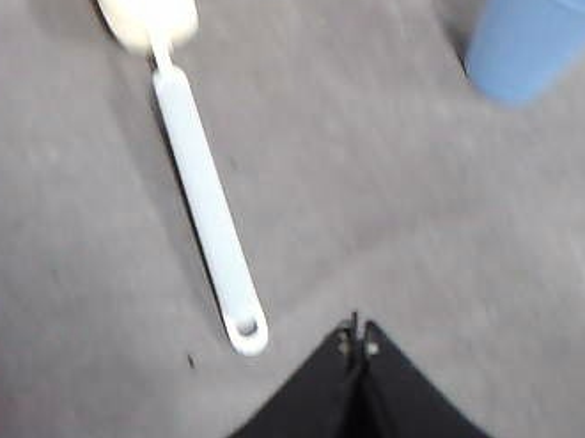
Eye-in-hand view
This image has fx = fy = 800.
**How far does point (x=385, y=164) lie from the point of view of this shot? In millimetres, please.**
It's 481 millimetres away.

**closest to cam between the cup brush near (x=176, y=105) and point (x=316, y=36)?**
That's the cup brush near (x=176, y=105).

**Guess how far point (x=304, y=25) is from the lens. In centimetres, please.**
That's 52.8 centimetres.

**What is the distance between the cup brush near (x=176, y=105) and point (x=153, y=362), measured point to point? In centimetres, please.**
Estimated: 13.9 centimetres.

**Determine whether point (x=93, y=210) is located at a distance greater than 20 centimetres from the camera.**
yes

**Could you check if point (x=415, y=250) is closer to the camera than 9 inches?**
no

